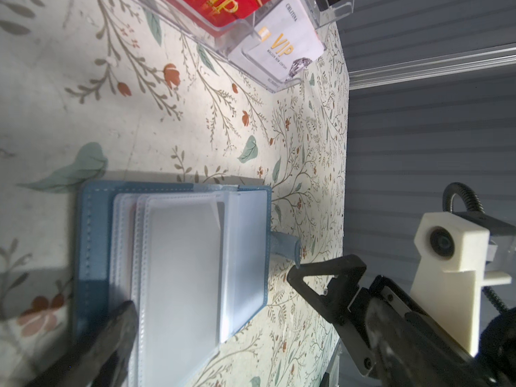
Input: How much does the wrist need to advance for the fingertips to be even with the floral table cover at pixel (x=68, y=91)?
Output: 29 mm
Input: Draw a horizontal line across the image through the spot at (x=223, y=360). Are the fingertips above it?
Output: yes
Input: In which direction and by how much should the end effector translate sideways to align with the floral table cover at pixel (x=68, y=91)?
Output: left by 66 mm
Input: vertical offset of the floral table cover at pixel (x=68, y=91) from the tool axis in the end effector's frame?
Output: up by 77 mm
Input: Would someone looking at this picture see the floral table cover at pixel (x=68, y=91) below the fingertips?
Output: no
